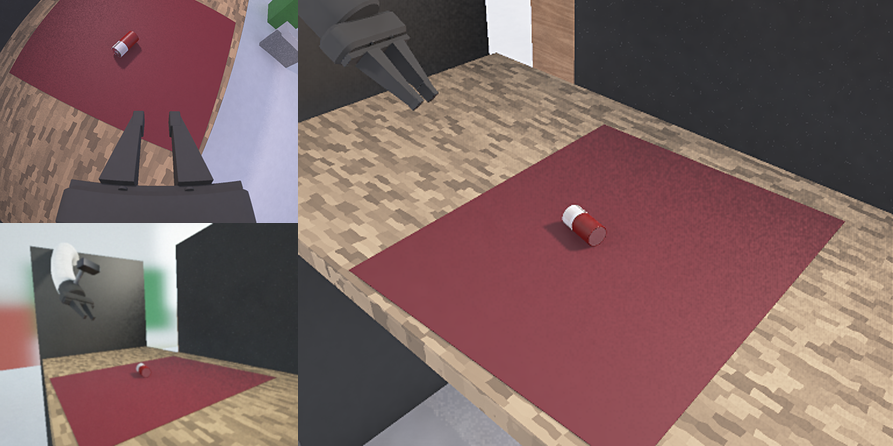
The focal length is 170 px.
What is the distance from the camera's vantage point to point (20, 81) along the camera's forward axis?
279 mm

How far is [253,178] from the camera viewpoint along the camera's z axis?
1.101m

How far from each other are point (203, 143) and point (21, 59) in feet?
1.380

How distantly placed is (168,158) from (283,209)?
175.6 centimetres

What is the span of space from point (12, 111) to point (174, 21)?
1.306ft

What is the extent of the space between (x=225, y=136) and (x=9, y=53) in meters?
1.256

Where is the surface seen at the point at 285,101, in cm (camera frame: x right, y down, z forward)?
(131.9, -10.4, 126.0)

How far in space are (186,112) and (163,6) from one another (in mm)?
255

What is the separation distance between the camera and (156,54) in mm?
320

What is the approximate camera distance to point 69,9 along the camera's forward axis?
0.315m

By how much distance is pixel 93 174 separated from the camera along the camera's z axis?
0.273m

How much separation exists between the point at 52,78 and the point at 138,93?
173 millimetres

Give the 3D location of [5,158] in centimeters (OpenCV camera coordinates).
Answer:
(-30.0, 9.5, 25.1)

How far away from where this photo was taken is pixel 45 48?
0.967ft

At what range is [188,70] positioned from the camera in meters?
0.323

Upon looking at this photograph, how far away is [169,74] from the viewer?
0.316m

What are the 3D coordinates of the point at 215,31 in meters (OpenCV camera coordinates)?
(0.156, -0.193, 0.349)

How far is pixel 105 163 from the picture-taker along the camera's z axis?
0.278 meters
